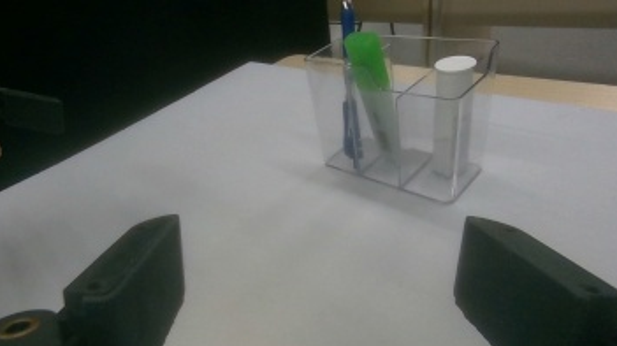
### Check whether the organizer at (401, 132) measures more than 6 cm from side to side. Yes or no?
Yes.

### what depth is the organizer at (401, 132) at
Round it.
Somewhere near 28 cm.

